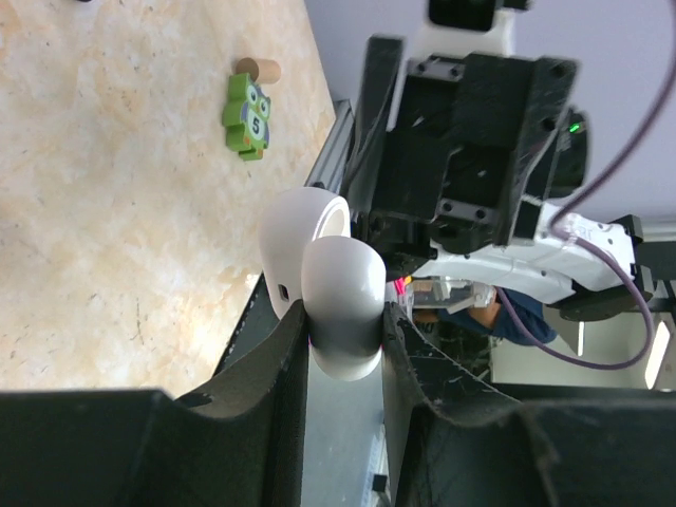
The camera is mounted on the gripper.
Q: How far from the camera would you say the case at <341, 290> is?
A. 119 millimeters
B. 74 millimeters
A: A. 119 millimeters
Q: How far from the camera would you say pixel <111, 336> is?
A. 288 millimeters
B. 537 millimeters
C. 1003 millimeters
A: A. 288 millimeters
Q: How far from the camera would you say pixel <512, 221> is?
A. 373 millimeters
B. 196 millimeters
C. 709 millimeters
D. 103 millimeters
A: B. 196 millimeters
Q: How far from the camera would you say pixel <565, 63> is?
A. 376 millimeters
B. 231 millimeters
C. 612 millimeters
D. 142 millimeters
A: B. 231 millimeters
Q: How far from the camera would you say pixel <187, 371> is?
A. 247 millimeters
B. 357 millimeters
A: B. 357 millimeters
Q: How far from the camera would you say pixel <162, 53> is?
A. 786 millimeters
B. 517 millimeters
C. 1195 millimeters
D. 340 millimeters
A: D. 340 millimeters
